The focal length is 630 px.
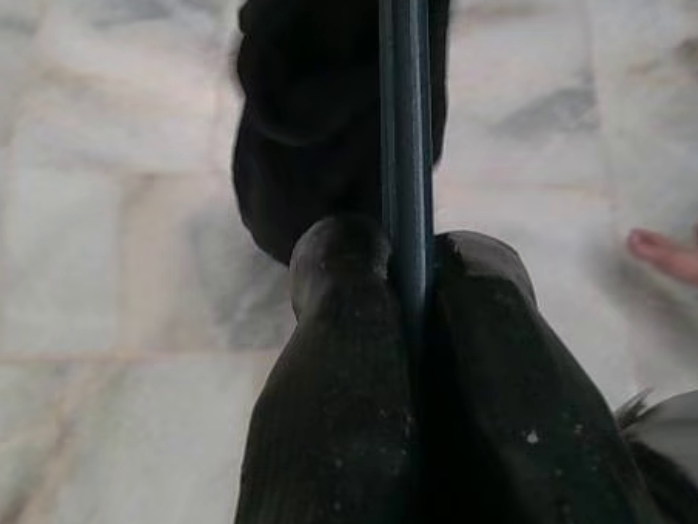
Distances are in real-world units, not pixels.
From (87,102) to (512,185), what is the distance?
0.610m

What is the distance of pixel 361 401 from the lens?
5.8cm

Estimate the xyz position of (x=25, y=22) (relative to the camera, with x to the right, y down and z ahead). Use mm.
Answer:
(-466, -345, 879)

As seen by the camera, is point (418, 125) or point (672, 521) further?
point (672, 521)

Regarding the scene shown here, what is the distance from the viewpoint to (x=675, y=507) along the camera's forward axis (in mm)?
398

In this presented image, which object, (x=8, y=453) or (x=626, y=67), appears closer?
(x=8, y=453)

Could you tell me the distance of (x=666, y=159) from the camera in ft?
3.114

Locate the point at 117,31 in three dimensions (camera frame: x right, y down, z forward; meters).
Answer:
(-0.338, -0.336, 0.892)

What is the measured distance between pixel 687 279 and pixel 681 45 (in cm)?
50.3

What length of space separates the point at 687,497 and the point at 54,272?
707 mm

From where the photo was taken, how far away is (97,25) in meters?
0.891

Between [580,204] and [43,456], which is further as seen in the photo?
[580,204]

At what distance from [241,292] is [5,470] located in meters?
0.324

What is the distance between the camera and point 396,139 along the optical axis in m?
0.085

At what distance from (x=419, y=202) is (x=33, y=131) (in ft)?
2.909

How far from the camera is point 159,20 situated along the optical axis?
90.6 centimetres

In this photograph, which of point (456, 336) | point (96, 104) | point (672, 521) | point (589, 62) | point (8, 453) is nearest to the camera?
point (456, 336)

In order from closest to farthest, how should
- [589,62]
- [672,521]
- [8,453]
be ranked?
[672,521], [8,453], [589,62]

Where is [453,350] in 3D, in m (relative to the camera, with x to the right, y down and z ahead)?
(0.011, 0.009, 0.066)

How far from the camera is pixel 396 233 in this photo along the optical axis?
0.082m

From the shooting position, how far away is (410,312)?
0.259 ft

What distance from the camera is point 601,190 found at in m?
0.913

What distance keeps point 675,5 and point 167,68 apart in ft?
2.856
